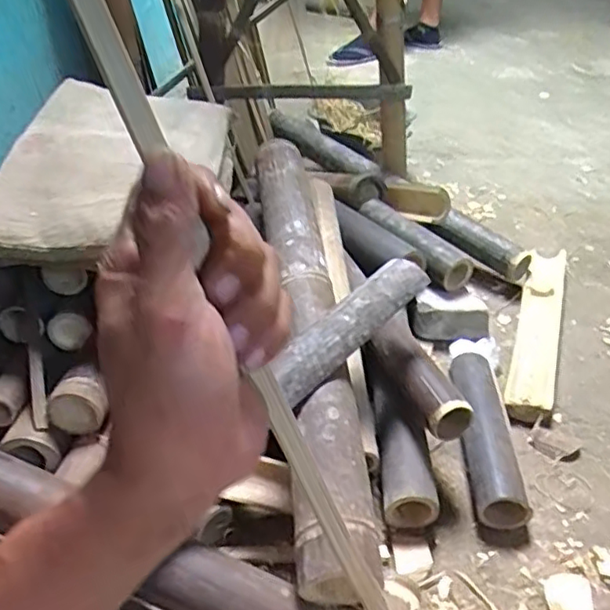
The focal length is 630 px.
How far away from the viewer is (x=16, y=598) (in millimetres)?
241

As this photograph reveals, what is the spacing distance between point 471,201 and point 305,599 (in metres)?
1.079

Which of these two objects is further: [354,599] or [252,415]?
[354,599]

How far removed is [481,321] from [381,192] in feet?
1.096

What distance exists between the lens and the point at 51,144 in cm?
89.3

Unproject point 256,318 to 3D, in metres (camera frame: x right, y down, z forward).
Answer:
(-0.020, 0.006, 0.259)

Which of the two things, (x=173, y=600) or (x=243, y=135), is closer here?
(x=173, y=600)

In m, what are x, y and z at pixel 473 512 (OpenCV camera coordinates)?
(0.206, 0.254, 0.768)

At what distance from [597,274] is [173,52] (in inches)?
48.93

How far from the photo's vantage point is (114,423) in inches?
9.25

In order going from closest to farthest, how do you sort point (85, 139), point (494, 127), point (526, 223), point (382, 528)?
1. point (382, 528)
2. point (85, 139)
3. point (526, 223)
4. point (494, 127)

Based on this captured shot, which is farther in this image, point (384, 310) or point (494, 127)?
point (494, 127)

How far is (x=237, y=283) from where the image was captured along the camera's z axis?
9.97 inches

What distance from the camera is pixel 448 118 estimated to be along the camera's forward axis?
1794mm

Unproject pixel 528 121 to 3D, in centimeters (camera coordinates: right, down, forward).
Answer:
(65.0, -53.2, 182.1)

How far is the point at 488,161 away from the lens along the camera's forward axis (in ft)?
5.316

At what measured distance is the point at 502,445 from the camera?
79.2 cm

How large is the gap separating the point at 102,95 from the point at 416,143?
3.063 ft

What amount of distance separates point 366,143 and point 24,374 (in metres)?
0.906

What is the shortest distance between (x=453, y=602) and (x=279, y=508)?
0.745 ft

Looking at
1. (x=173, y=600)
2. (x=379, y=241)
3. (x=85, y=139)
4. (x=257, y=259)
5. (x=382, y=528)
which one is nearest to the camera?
(x=257, y=259)

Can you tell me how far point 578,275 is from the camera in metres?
1.178

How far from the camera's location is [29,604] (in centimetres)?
24.2
